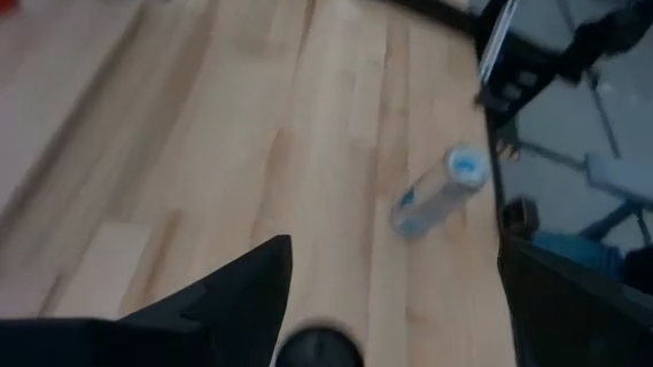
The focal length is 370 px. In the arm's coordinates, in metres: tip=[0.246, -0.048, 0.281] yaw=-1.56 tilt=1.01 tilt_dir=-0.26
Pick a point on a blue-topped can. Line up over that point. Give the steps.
Blue-topped can: at (457, 177)
Where the gripper would land: (295, 350)
Error right in the image ~ 0.144 m
Error up in the image ~ 0.175 m
Image right, in the arm's axes = (cos(yaw), sin(yaw)) = (cos(-1.56), sin(-1.56)) = (0.011, -1.000)
Image up, in the arm's axes = (-sin(yaw), cos(yaw)) = (1.000, 0.011)
Move = error right * image right + error up * image up = 0.144 * (0.011, -1.000) + 0.175 * (1.000, 0.011) = (0.177, -0.142) m
New position = tip + move = (0.246, -0.048) + (0.177, -0.142) = (0.423, -0.190) m
Distance to move = sqrt(0.177**2 + (-0.142)**2) = 0.227 m
Already lined up (within 0.02 m)? 0.227 >= 0.02, so no
